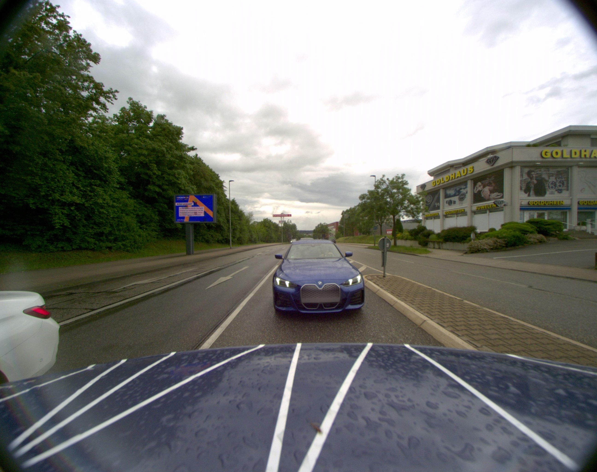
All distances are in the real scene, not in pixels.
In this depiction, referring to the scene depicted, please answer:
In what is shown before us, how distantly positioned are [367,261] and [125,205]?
1988 centimetres

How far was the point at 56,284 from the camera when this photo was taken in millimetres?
8131

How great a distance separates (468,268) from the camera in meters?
11.1

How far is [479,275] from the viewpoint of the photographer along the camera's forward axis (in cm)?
880

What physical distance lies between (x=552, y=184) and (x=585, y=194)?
13.2 feet

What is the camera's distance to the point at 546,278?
26.9 feet

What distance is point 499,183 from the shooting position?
24.1 meters

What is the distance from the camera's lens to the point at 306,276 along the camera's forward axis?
4.08m

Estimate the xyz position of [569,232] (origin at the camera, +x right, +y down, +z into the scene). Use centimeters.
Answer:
(2548, -59, 1977)

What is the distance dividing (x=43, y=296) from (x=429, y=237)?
114ft

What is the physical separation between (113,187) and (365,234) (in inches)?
2414

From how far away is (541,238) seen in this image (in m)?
17.1

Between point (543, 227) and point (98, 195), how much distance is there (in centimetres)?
3496

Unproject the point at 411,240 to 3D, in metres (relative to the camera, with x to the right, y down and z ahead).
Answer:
(17.26, 0.41, 32.28)

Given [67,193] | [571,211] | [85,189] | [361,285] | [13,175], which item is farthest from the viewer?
[571,211]

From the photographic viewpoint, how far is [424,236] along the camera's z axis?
29.8 meters

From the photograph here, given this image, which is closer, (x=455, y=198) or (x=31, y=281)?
(x=31, y=281)

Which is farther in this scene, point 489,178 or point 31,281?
point 489,178

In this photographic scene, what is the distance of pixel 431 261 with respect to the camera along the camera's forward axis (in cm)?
1405

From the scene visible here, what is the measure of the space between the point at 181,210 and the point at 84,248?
23.6ft

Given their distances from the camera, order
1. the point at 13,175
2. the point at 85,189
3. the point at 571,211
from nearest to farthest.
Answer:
the point at 13,175 → the point at 85,189 → the point at 571,211

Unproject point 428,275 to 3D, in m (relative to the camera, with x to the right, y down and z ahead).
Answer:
(5.31, 1.54, 8.62)

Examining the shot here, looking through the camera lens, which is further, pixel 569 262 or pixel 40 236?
pixel 40 236
